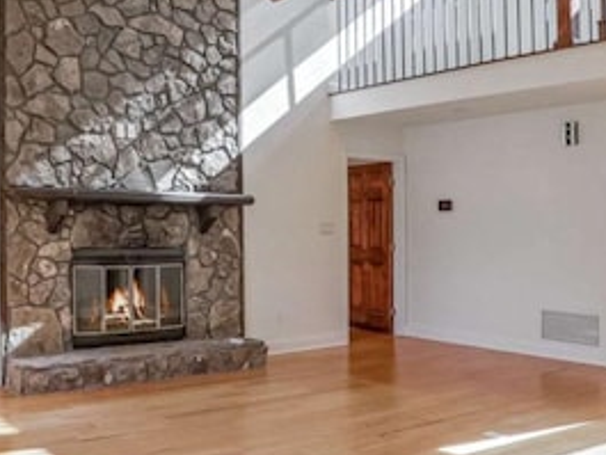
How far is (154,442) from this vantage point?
4533 mm

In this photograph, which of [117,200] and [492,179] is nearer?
[117,200]

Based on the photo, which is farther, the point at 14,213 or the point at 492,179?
the point at 492,179

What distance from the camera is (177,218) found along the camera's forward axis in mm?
6978

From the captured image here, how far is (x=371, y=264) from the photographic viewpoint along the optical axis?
8.99 m

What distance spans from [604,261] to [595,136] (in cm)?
111

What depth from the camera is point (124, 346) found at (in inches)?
258

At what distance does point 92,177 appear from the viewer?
645cm

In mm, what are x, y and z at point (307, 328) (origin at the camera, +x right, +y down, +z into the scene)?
(33, 1011, 7871)

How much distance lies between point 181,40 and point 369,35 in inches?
84.4

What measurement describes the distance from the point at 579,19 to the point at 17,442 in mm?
5674

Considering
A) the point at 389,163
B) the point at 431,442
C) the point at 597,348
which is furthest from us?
the point at 389,163

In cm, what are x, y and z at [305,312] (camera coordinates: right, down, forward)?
(1, 85, 787)

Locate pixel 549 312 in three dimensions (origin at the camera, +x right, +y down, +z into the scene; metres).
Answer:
(2.27, 0.77, 7.34)

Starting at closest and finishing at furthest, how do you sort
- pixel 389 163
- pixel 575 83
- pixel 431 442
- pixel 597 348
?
pixel 431 442 < pixel 575 83 < pixel 597 348 < pixel 389 163

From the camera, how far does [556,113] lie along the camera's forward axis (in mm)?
7230

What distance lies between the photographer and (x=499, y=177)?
25.3 ft

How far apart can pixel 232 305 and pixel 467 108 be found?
2.85 metres

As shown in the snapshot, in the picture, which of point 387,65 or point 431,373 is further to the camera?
point 387,65

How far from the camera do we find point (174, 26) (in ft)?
22.9

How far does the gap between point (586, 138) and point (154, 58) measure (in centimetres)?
392

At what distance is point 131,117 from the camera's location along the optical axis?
6690mm

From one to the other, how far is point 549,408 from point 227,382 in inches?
95.4
